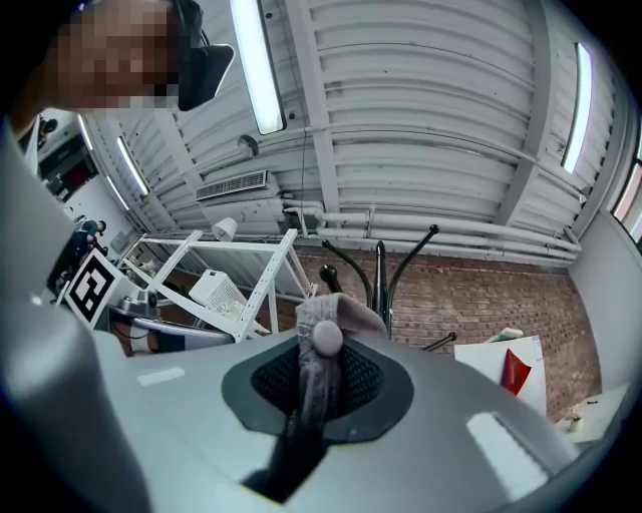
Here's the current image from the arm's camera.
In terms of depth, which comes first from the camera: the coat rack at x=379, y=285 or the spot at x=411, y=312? coat rack at x=379, y=285
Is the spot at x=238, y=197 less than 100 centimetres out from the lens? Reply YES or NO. NO.
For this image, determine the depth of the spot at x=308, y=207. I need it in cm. 142.0
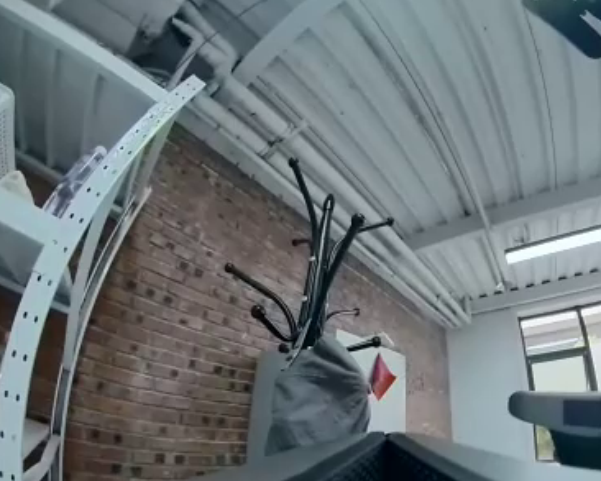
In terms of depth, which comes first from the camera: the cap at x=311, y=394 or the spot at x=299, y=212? cap at x=311, y=394
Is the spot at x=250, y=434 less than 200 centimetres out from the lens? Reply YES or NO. YES.
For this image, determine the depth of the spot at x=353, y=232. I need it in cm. 37.0
